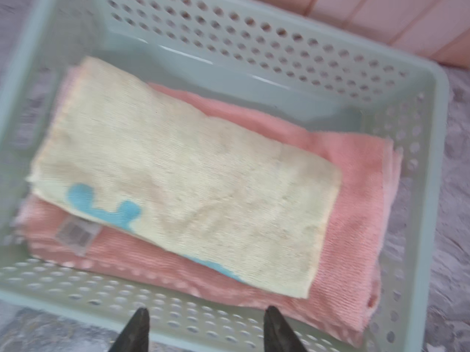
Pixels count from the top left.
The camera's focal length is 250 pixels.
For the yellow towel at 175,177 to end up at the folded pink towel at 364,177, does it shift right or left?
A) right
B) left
A) right
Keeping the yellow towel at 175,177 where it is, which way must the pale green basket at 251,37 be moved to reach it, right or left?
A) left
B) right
A) left
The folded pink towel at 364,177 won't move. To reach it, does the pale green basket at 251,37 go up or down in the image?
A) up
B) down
B) down
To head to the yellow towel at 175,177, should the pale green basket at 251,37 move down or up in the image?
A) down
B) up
A) down
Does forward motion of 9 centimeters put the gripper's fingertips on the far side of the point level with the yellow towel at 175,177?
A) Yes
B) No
B) No
